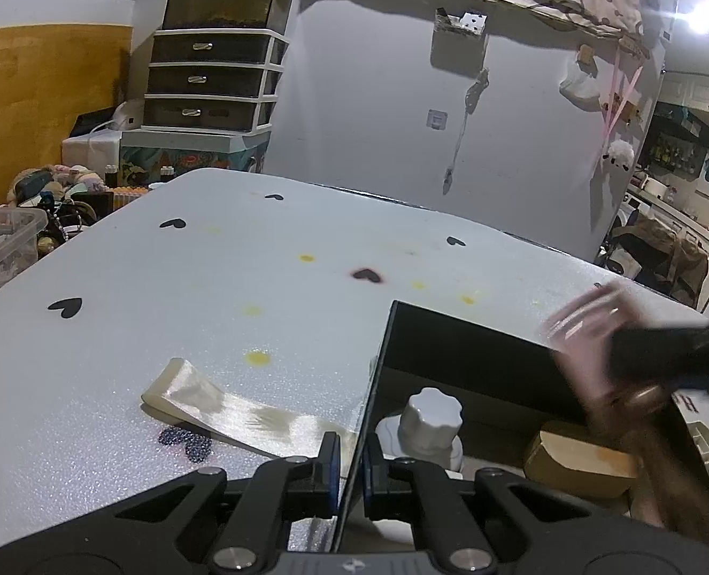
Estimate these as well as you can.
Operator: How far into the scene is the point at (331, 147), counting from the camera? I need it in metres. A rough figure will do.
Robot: It's 1.17 metres away.
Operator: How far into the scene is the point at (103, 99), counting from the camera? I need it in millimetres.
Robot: It's about 997 millimetres away.
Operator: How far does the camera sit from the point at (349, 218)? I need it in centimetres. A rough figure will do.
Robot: Depth: 52 centimetres.
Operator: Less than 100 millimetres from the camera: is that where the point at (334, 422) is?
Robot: No.
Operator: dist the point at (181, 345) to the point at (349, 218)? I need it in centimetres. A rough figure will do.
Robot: I get 32 centimetres.
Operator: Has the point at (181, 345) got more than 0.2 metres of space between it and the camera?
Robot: Yes.
